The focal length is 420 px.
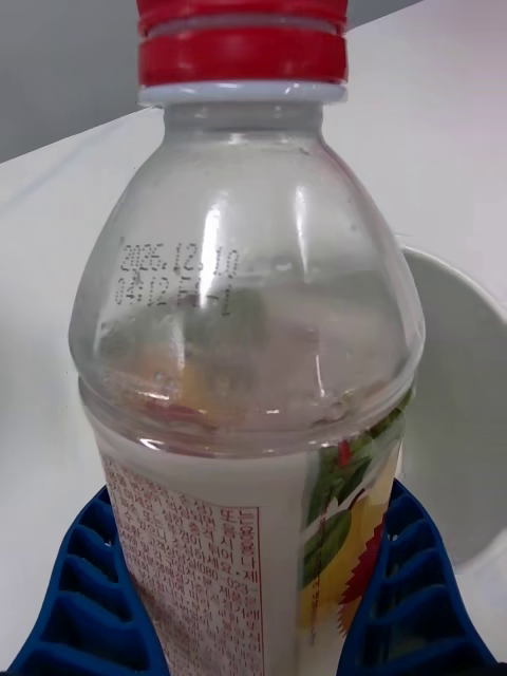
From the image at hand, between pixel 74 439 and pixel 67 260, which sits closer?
pixel 74 439

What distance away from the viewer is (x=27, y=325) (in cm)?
53.9

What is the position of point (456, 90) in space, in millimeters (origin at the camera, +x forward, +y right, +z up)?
(623, 316, 382)

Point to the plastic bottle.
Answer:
(249,370)

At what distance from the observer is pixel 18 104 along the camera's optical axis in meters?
0.64

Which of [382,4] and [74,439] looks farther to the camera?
[382,4]

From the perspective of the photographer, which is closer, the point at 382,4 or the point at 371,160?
the point at 371,160

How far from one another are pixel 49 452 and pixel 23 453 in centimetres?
3.0

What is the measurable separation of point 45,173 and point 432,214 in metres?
0.58

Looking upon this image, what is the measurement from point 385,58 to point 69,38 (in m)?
0.49

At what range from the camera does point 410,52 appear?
665mm

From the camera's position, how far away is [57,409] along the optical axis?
49.0cm

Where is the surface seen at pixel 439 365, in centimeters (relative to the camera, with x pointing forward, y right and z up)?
(30.0, 13.8, -1.8)

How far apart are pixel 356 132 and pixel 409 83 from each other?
134 millimetres

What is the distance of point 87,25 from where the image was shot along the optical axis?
611 millimetres

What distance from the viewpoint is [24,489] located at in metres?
0.46

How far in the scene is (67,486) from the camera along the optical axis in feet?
1.49

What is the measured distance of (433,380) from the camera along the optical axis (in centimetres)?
31.3
